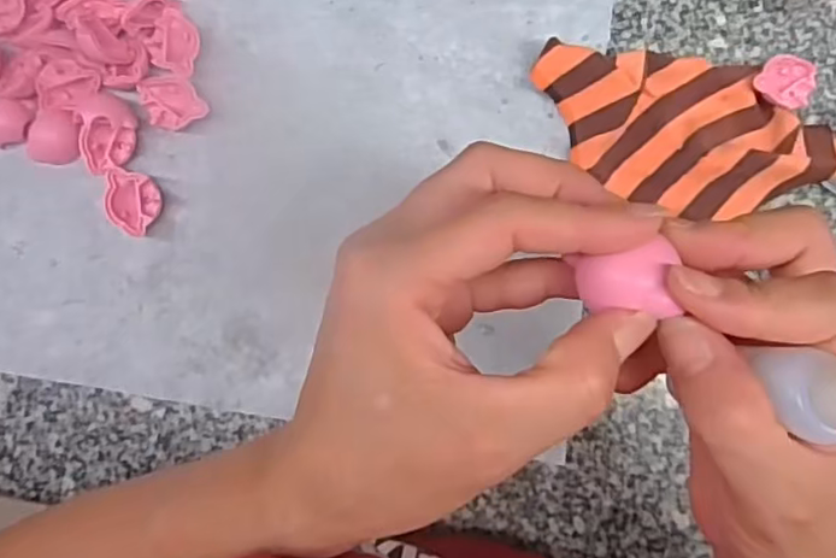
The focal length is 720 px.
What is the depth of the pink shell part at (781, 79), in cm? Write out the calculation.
Edge pixels: (759, 69), (812, 93)
Actual size ≈ 3.1 cm
Size in pixels = √((812 - 759)² + (93 - 69)²) = 58 px
Distance from the camera = focal length × actual size / size in pixels = 720 × 3.1 / 58 = 38.5 cm
